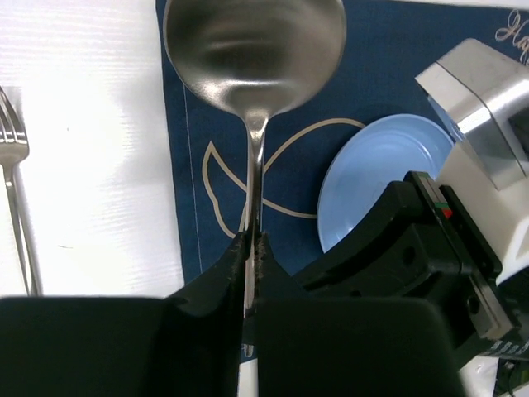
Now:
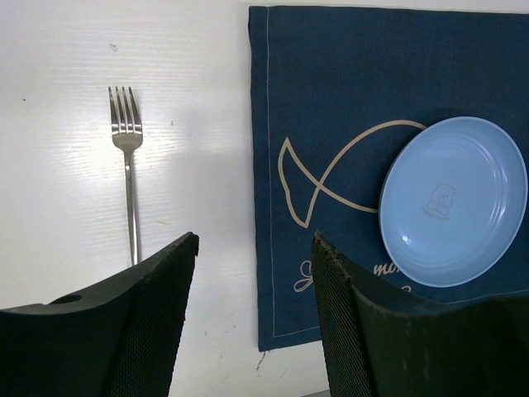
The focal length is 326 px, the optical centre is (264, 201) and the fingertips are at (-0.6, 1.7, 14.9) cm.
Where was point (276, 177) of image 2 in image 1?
[201, 187]
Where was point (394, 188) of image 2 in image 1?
[332, 191]
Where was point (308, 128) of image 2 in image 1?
[235, 130]
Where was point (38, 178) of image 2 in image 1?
out of view
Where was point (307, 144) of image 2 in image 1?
[234, 148]
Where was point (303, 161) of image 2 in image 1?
[231, 167]
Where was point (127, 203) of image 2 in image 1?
[14, 228]
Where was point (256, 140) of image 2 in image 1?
[174, 146]
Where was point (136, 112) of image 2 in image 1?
[16, 117]
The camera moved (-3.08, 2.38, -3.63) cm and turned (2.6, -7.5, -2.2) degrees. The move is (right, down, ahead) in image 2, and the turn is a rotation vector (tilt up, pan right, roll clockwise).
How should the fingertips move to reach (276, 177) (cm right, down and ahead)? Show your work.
Same point in image 1: (201, 187)
Lens distortion: small
With the camera's turn undone = (201, 187) rotated by (-2.6, 7.5, 2.2) degrees = (245, 200)
Shift in x = 245 - 276 = -31 px
Pixels from centre = 245 - 264 = -19 px
Depth = (focal length * move right - pixels from centre * move ahead) / shift = (326 * (-3.08) - (-19) * (-3.63)) / (-31) = (-1004.08 - 68.97) / (-31) = -1073.05 / (-31) = 34.6 cm
Right of the camera = (x - centre x) * depth / focal length = (276 - 264) * 34.6 / 326 = 1.3 cm
Down from the camera = (y - centre y) * depth / focal length = (177 - 201) * 34.6 / 326 = -2.5 cm
Offset = (right, down, depth) - fingertips = (1.3, -2.5, 34.6) - (-0.6, 1.7, 14.9) = (1.9, -4.2, 19.7) cm
Between the fingers? no
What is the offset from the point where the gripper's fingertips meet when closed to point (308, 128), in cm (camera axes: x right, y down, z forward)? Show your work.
Same point in image 1: (235, 130)
Lens distortion: small
With the camera's turn undone = (235, 130) rotated by (-2.6, 7.5, 2.2) degrees = (280, 145)
Shift in x = 280 - 308 = -28 px
Pixels from centre = 280 - 264 = 16 px
Depth = (focal length * move right - pixels from centre * move ahead) / shift = (326 * (-3.08) - 16 * (-3.63)) / (-28) = (-1004.08 - (-58.08)) / (-28) = -946 / (-28) = 33.8 cm
Right of the camera = (x - centre x) * depth / focal length = (308 - 264) * 33.8 / 326 = 4.6 cm
Down from the camera = (y - centre y) * depth / focal length = (128 - 201) * 33.8 / 326 = -7.6 cm
Offset = (right, down, depth) - fingertips = (4.6, -7.6, 33.8) - (-0.6, 1.7, 14.9) = (5.2, -9.3, 18.9) cm
Between the fingers? no
